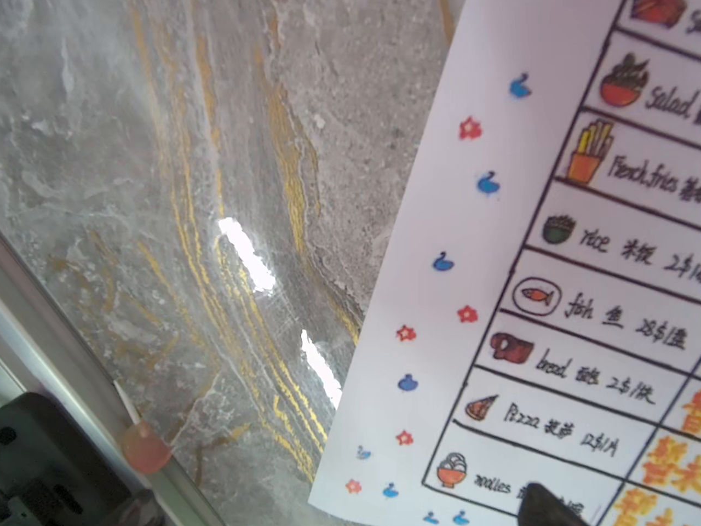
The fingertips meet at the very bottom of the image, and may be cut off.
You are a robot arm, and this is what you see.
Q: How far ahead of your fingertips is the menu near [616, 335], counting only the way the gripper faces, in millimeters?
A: For the fingertips to be even with the menu near [616, 335], the arm must advance 41 millimeters.
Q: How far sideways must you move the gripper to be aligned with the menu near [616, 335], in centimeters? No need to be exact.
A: The lateral move that lines the hand up with the menu near [616, 335] is 9 centimeters right.
